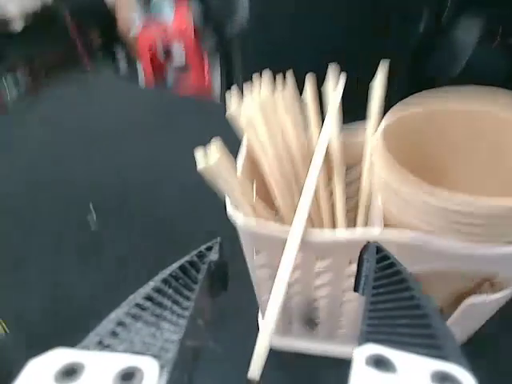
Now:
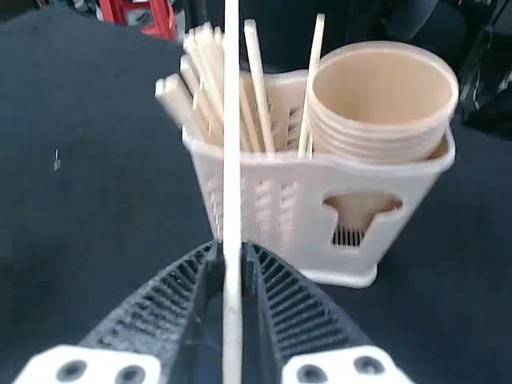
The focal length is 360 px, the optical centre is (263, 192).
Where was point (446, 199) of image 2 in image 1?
out of view
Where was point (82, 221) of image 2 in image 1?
[116, 286]
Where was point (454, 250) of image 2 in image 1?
out of view
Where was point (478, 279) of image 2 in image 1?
out of view
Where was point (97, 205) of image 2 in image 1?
[132, 268]
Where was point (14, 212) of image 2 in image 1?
[49, 275]
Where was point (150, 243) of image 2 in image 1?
hidden
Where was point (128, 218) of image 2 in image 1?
hidden
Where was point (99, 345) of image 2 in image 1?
on the gripper
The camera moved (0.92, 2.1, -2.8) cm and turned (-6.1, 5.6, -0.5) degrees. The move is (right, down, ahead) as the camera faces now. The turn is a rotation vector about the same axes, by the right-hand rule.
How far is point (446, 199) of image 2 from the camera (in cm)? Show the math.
Same point in image 1: out of view, so can't triangulate
Estimated depth ≈ 34.8 cm
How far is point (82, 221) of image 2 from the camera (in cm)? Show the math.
Same point in image 1: (116, 286)
Lens distortion: small
Corrected for the turn = (116, 286) rotated by (6.1, -5.6, 0.5) degrees = (76, 248)
Parallax in y = 248 − 221 = 27 px
Pixels from centre = 248 − 192 = 56 px
Depth = (focal length × move down − pixels from centre × move ahead) ÷ parallax = (360 × 2.1 − 56 × (-2.8)) ÷ 27 = (756 − (-156.8)) ÷ 27 = 912.8 ÷ 27 = 33.8 cm
